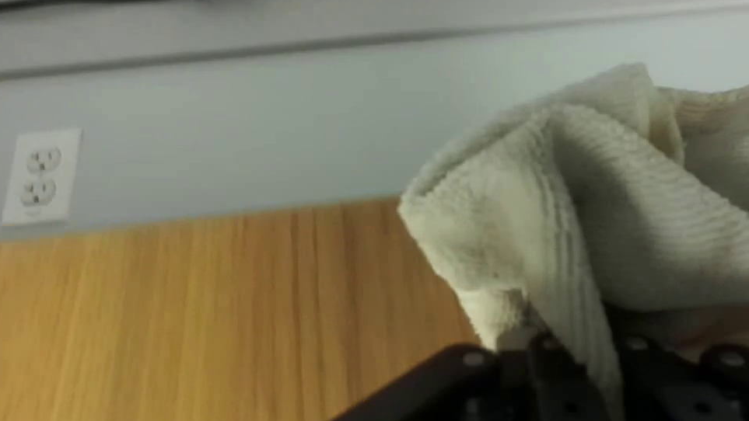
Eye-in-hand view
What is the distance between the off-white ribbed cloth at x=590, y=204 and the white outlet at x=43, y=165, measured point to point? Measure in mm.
694
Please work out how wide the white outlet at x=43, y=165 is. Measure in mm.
71
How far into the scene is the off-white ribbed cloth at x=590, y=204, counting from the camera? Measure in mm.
140
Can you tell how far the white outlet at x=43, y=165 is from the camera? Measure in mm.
630
